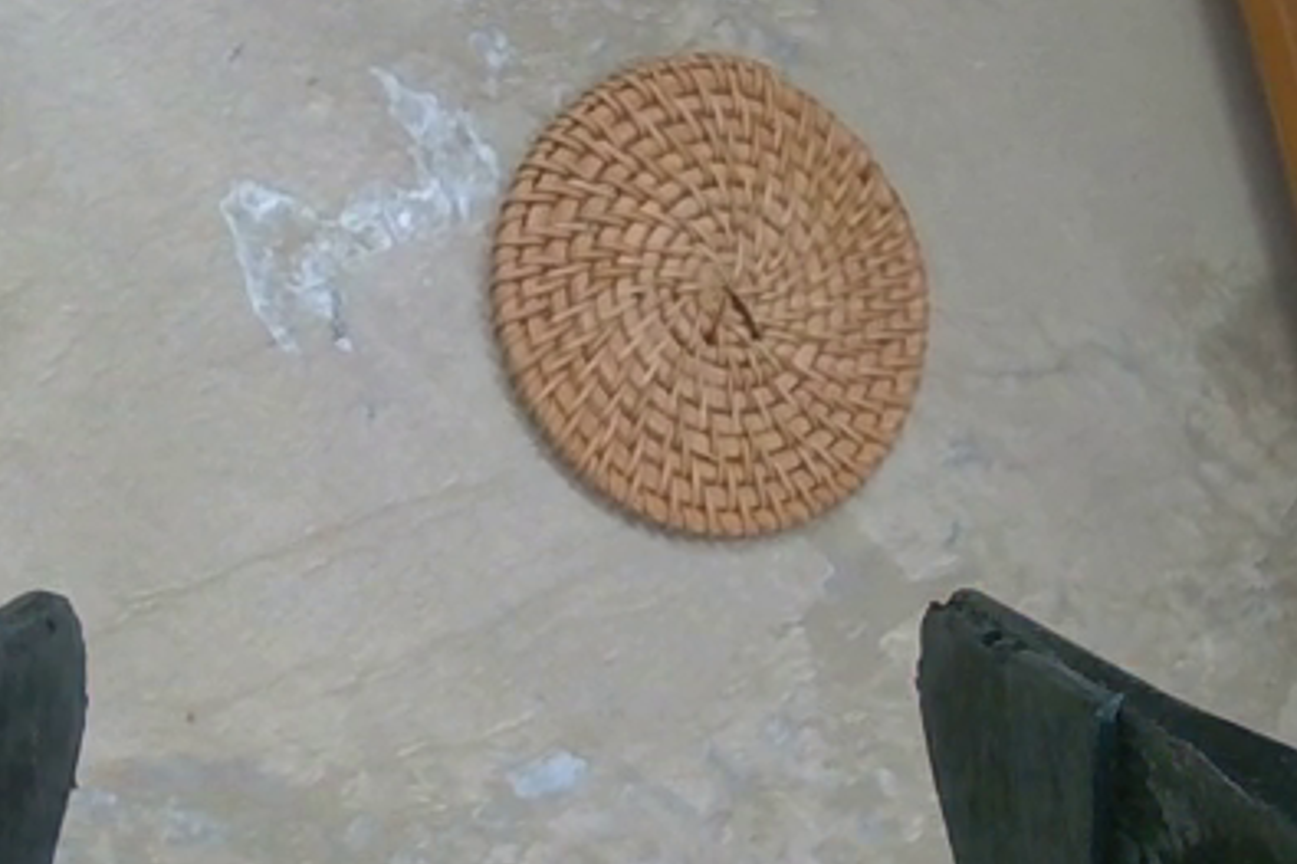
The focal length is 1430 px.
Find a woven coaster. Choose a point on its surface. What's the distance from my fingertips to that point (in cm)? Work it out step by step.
Where the fingertips would meet: pixel (500, 619), depth ≈ 15.0 cm
Woven coaster: pixel (707, 261), depth ≈ 29.3 cm
Forward = object depth − fingertip depth = 29.3 − 15.0 = 14.3 cm
Right of the fingertips ≈ 4.1 cm
Down from the fingertips ≈ -5.9 cm
Straight-line distance = √(forward² + right² + down²) = √(14.3² + 4.1² + (-5.9)²) = 16.0 cm
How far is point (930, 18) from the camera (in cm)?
32.0
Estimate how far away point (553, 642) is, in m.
0.285
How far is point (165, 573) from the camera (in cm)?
26.1
